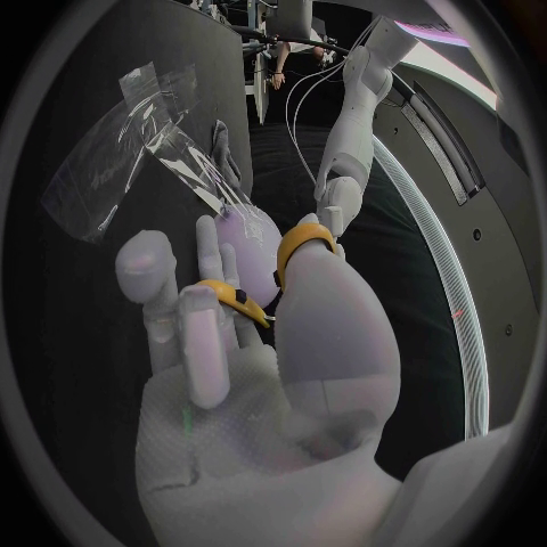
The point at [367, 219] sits 115.1 centimeters from the camera.
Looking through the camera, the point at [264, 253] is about 23.1 centimeters away.
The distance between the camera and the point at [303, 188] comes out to 126.6 centimeters.
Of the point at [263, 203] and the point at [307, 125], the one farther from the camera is the point at [307, 125].
